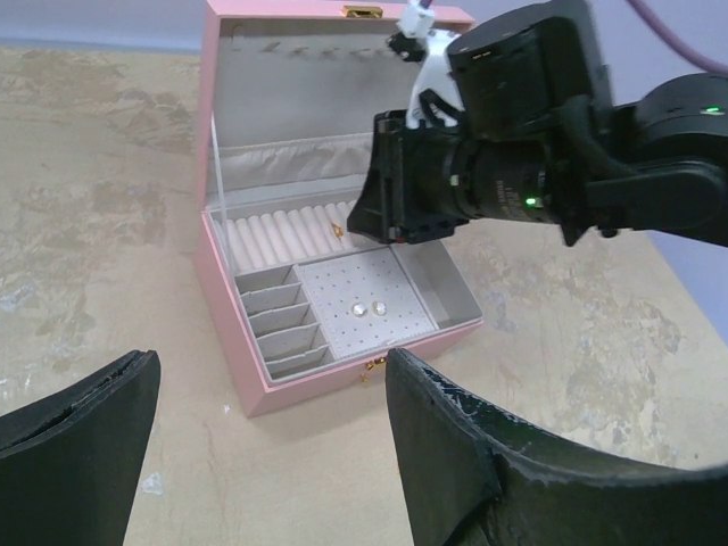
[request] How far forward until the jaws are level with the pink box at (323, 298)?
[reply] Approx. 7.7 inches
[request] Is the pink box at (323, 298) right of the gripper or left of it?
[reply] Right
